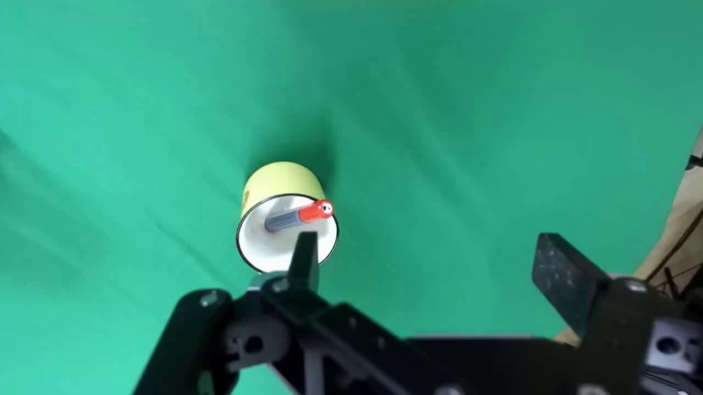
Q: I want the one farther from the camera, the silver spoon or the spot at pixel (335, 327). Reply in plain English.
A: No silver spoon in view, so I can't say.
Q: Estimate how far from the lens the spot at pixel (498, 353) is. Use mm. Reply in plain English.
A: The depth of the spot at pixel (498, 353) is 91 mm.
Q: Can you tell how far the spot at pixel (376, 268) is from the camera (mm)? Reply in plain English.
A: The spot at pixel (376, 268) has a depth from the camera of 537 mm.
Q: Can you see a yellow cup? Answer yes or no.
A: yes
